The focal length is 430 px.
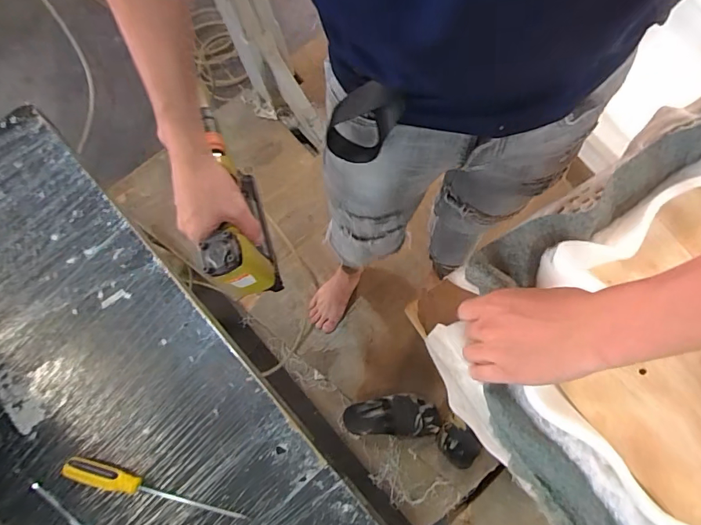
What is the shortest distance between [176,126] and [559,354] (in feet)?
1.35

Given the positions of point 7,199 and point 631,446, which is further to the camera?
point 7,199

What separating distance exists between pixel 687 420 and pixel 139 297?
799mm

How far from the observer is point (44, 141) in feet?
2.92

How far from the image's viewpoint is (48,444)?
72.6 centimetres

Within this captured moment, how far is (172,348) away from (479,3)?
696 millimetres

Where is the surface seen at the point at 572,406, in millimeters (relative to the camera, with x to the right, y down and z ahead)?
(214, 138, 392)

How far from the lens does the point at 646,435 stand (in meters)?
0.39

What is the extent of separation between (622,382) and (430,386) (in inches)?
29.84

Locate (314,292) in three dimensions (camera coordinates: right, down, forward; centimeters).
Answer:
(-10.0, 9.1, 128.2)

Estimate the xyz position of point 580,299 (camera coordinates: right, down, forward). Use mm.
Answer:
(164, 27, 295)

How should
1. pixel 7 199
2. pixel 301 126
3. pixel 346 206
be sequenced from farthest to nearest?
1. pixel 301 126
2. pixel 7 199
3. pixel 346 206

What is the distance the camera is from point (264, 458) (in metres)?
0.68

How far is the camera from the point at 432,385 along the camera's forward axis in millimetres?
1131

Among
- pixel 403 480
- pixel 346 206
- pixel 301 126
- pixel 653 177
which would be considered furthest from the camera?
pixel 301 126

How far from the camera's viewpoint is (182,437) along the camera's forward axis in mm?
701

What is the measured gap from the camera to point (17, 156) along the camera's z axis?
0.89 m

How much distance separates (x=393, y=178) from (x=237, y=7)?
85.5 centimetres

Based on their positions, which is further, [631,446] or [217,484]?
[217,484]

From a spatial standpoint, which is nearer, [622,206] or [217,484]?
[622,206]

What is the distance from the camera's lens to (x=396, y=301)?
1211 millimetres

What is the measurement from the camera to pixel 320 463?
0.67 metres

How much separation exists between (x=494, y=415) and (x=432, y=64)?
0.985 feet
